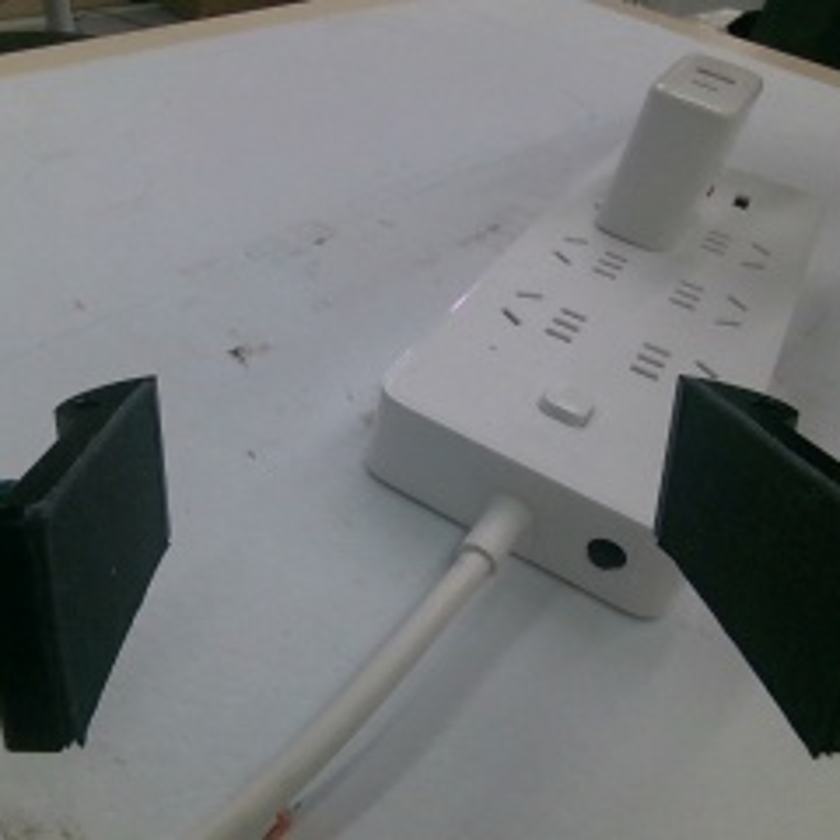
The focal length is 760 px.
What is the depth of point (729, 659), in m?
0.178
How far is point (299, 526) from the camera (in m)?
0.194
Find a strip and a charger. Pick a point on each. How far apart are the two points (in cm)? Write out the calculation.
Strip: pixel (603, 351), depth ~ 21.1 cm
Charger: pixel (684, 148), depth ~ 23.3 cm
Offset in the image plane ~ 7.3 cm
Depth offset = 23.3 - 21.1 = 2.2 cm
Total distance = sqrt(offset in the image plane**2 + depth offset**2) = sqrt(7.3**2 + 2.2**2) = 7.6 cm
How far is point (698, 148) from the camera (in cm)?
23.2
